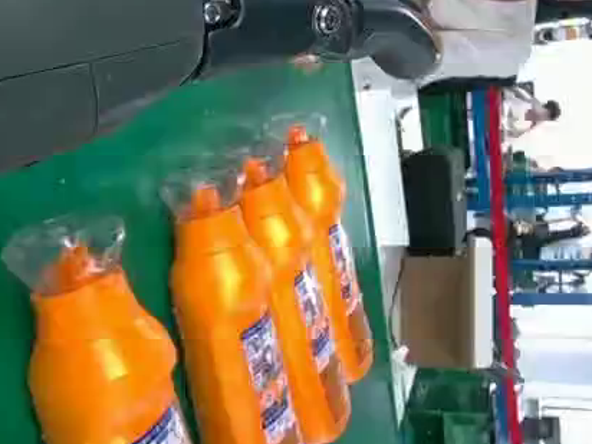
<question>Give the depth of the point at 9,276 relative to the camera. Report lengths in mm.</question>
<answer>342mm.</answer>
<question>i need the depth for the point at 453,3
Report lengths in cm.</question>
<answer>121.7cm.</answer>
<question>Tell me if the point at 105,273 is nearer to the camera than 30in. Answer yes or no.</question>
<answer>Yes.</answer>
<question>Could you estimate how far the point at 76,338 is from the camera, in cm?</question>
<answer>32.7cm.</answer>
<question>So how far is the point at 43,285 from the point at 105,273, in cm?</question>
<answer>3.2cm.</answer>
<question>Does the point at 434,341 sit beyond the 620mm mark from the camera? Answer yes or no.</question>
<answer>Yes.</answer>
